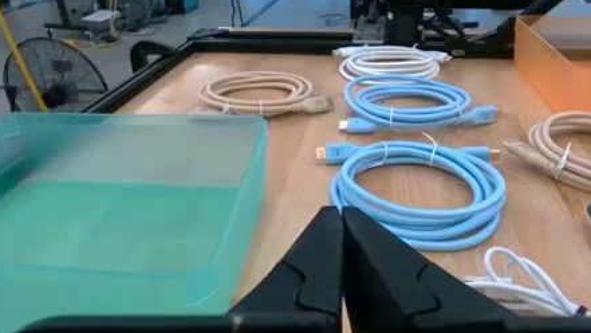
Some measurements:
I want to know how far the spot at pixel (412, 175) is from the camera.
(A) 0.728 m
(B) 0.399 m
(B)

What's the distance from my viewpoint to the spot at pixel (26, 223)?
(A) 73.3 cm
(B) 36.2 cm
(B)

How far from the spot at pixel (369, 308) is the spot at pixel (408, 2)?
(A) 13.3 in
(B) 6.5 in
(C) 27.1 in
(C)

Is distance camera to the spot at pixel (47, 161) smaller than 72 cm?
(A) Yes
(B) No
(A)

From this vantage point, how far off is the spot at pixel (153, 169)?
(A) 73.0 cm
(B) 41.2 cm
(B)

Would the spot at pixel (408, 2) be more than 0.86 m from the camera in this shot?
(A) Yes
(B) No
(B)

